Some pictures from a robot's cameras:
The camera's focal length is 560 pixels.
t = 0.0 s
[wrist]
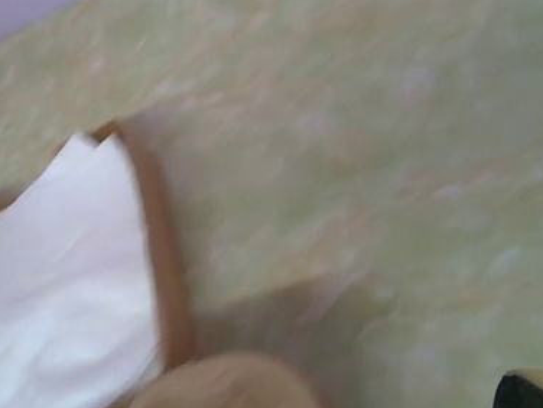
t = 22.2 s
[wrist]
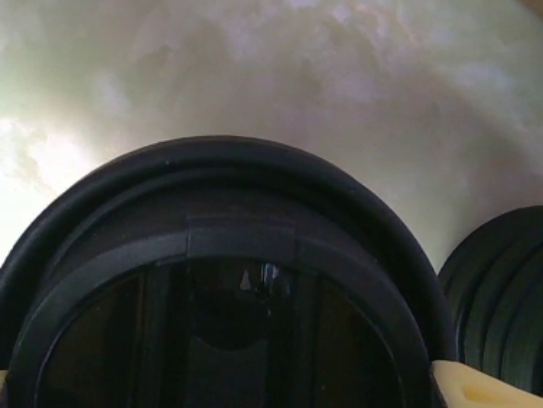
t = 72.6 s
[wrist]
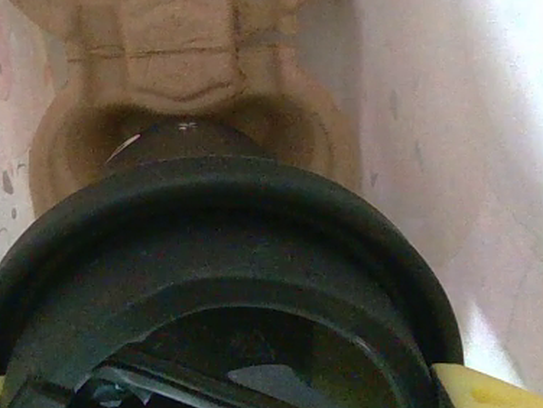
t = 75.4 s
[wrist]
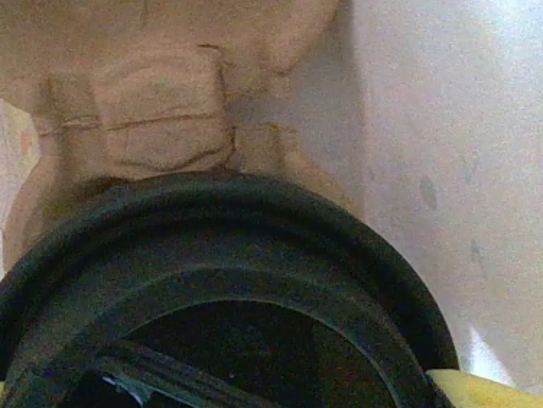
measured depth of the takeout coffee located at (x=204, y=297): 71 mm
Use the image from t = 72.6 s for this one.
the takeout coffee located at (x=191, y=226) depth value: 81 mm
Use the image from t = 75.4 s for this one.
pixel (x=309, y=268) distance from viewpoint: 77 mm
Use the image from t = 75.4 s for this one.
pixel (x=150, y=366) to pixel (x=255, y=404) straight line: 16 mm
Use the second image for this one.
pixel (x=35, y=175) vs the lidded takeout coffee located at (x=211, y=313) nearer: the lidded takeout coffee located at (x=211, y=313)
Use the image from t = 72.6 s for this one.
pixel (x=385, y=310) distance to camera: 82 mm
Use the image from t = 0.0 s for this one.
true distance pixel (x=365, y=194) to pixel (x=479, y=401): 140 mm
